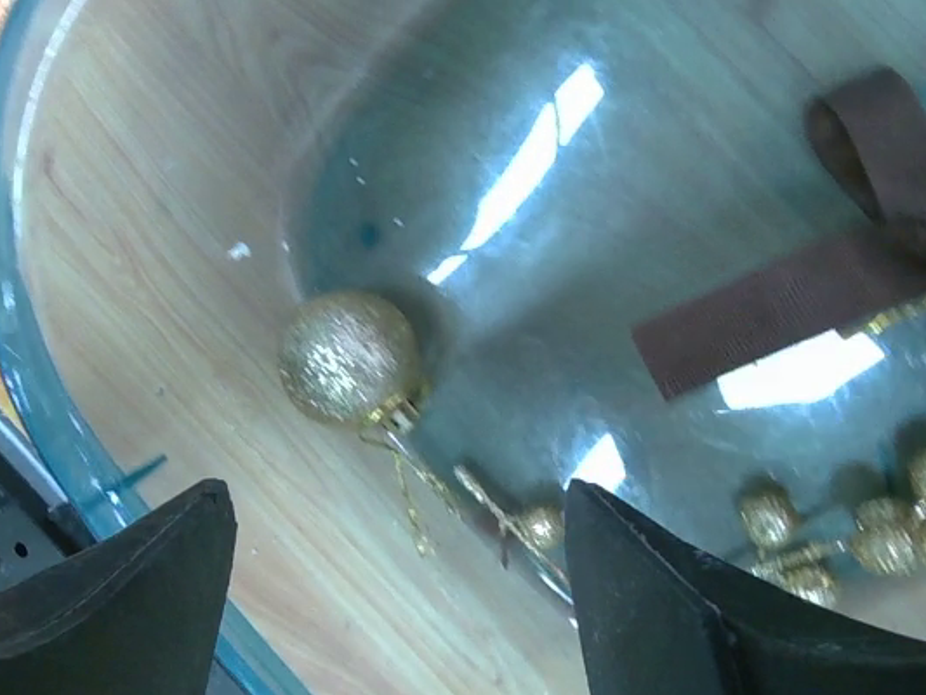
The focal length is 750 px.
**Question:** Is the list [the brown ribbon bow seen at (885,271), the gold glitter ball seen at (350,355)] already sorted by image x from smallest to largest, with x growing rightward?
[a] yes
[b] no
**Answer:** [b] no

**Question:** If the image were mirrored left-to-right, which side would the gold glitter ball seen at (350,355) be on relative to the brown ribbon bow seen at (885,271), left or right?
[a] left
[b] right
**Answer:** [b] right

